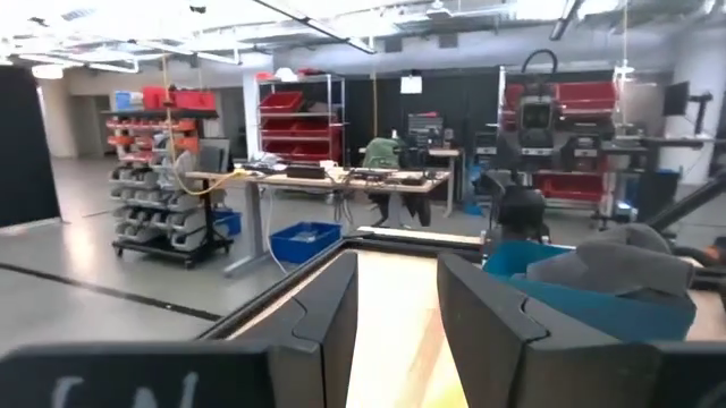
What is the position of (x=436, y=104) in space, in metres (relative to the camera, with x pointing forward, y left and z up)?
(4.534, -0.869, 1.270)

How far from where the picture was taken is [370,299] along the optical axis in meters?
0.61

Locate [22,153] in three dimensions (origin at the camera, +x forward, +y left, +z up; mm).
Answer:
(3849, 3640, 572)

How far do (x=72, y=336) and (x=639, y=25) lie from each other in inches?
226.44

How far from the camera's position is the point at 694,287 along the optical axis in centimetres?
63.0

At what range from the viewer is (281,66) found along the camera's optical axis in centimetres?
525.7

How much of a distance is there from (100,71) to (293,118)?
305.9 cm

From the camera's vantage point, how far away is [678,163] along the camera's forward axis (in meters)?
3.31

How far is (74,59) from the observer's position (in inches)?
200.63

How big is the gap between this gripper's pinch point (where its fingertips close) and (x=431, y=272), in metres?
0.63

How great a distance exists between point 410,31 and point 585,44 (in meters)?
2.08

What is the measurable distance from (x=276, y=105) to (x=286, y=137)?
0.50 m

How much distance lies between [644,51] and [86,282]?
227.59 inches

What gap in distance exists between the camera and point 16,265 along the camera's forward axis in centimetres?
310.5

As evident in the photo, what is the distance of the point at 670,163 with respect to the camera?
3.33 meters

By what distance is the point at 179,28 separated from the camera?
4.63 m

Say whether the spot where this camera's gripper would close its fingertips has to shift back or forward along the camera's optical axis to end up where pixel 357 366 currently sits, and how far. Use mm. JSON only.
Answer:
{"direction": "forward", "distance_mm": 329}

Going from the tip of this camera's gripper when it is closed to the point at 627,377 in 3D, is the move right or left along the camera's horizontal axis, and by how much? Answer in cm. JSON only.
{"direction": "right", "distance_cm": 1.8}

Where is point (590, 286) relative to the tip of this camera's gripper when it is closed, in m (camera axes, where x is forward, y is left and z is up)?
(0.387, -0.296, -0.088)

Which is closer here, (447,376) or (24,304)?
(447,376)

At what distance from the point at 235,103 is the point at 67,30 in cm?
202.6

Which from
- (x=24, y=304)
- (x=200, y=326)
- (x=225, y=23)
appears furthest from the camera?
(x=225, y=23)

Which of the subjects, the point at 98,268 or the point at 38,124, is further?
the point at 38,124

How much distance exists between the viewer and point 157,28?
4.53 meters

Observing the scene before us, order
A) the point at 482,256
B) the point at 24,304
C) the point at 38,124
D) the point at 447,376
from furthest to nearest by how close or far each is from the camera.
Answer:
the point at 38,124 → the point at 24,304 → the point at 482,256 → the point at 447,376

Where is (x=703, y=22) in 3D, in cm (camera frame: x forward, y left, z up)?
(374.5, -347.1, 190.6)

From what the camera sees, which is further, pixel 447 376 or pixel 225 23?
pixel 225 23
